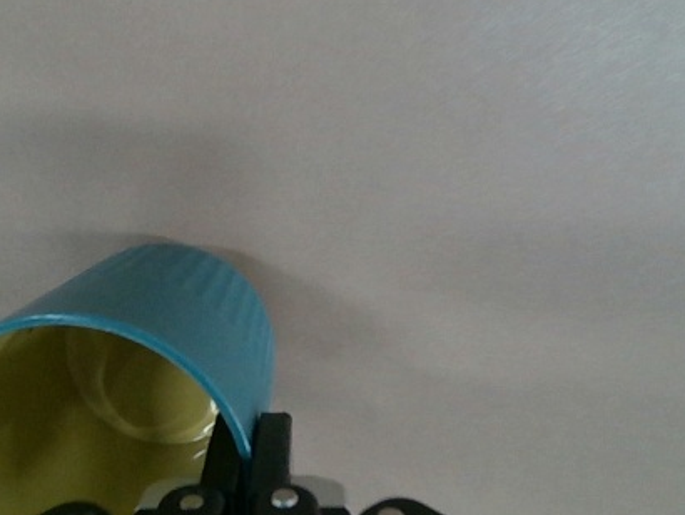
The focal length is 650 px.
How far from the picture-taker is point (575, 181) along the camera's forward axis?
23.2 centimetres

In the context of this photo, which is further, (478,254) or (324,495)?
(478,254)

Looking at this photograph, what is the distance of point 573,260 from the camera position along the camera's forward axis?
0.239 metres

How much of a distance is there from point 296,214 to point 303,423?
3.24 inches

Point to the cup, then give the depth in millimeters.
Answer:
(77, 428), 213 millimeters

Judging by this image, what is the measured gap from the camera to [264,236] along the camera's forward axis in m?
0.232

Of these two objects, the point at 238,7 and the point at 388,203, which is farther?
the point at 388,203

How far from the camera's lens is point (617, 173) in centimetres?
23.1

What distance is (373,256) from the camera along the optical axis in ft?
0.782

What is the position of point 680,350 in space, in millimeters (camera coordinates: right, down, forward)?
(123, 34, 248)

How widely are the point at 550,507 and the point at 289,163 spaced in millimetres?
168

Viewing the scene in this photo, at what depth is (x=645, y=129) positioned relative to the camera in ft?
0.746

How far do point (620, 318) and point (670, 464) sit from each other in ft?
0.204

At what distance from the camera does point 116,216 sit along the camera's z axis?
230 mm

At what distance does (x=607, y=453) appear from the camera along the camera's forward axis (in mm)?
258

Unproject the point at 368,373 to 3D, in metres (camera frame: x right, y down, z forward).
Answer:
(0.009, 0.044, 0.250)

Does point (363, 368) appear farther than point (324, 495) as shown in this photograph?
Yes

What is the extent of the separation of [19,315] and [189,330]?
38 mm
